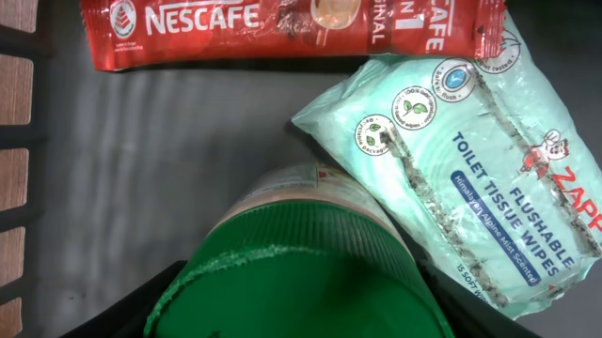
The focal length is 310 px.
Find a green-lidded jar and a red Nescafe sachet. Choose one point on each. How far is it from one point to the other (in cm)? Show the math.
Green-lidded jar: at (293, 272), depth ≈ 5.5 cm
Red Nescafe sachet: at (281, 27), depth ≈ 10.2 cm
Difference in the image plane ≈ 6.6 cm
Depth difference = 10.2 − 5.5 = 4.7 cm
Total distance = √(difference in the image plane² + depth difference²) = √(6.6² + 4.7²) = 8.1 cm
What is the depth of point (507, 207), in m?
0.105
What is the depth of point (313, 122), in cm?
11.5
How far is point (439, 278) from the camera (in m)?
0.079
